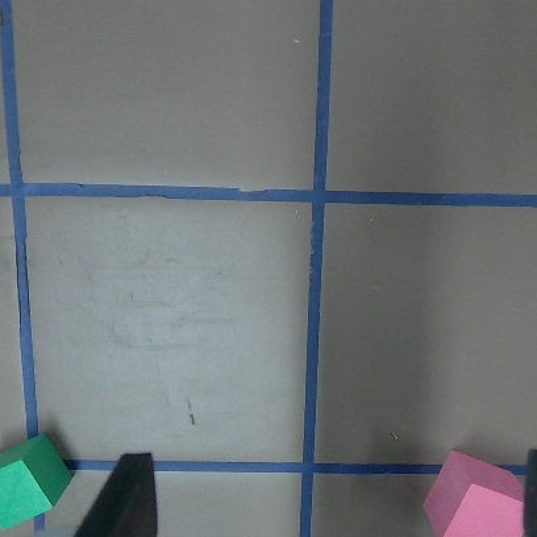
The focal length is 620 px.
If the arm must approach the pink cube at (x=475, y=499) from the side without crossing over the green cube at (x=25, y=479) in the image, should it come from the right or left?

right

In normalised coordinates running from -1 at the right edge to +1 at the left edge, is the green cube at (x=25, y=479)'s horizontal coordinate negative or positive?

positive

A stop to keep the pink cube at (x=475, y=499) from being shoved away by the gripper should go on which side of the pink cube at (x=475, y=499), right or left, in the camera's view?

right

